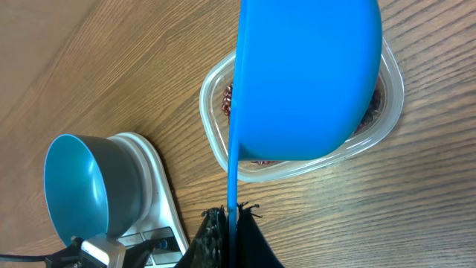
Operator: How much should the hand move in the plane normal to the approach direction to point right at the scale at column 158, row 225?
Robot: left 0.117 m; down 0.202 m
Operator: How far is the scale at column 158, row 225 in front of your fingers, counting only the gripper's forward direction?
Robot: 0.195 m
